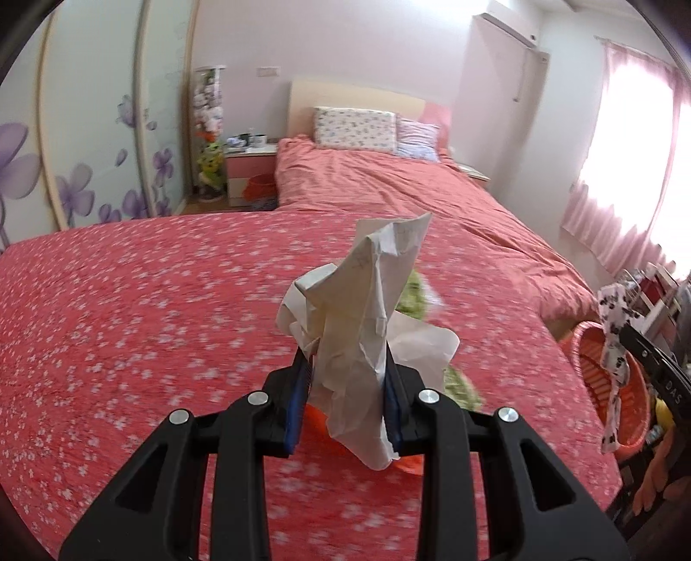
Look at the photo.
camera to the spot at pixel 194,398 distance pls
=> roughly 18.6 cm
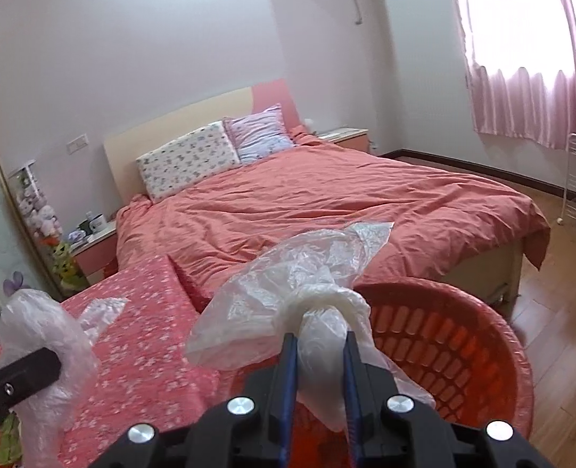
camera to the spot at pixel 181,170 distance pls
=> roughly 217.4 cm
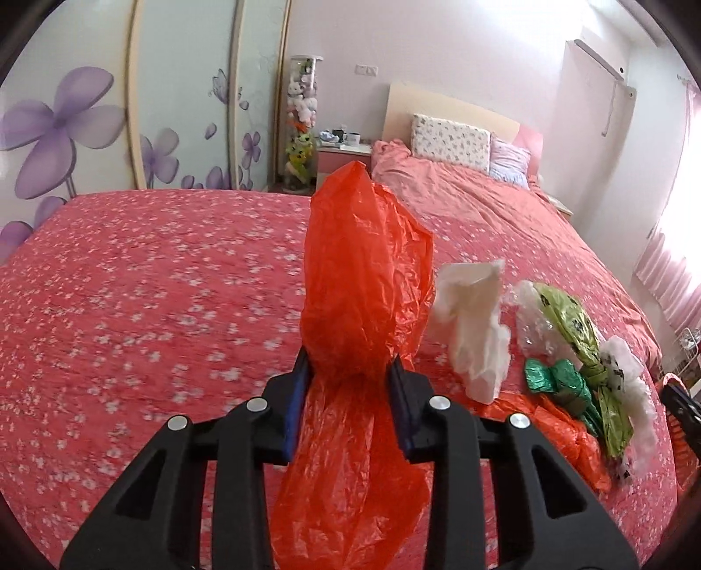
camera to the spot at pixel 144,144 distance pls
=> roughly 66.0 cm
